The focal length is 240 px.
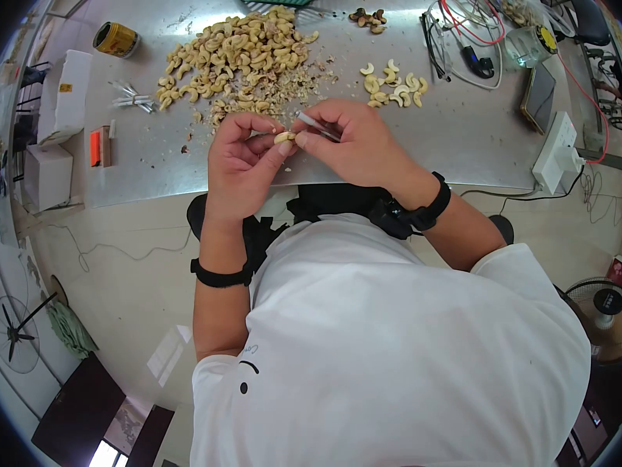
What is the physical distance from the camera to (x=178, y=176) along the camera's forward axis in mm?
353

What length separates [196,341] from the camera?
31.4cm

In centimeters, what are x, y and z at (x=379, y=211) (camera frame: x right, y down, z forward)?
(9.2, -3.0, 31.4)

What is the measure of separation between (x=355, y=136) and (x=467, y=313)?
198mm

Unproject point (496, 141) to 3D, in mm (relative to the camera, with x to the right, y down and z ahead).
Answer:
(322, -161, 300)

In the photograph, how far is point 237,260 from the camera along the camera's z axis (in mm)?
313

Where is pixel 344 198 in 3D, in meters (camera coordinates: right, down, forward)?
(0.064, -0.067, 0.445)

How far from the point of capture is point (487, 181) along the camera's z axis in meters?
0.327

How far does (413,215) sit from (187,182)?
351 mm

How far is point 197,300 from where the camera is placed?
0.310 metres

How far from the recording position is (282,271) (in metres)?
0.312

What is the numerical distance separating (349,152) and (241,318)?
257 mm

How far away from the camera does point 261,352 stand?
0.723 feet

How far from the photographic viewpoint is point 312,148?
0.802 feet

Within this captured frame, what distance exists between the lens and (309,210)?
1.474ft
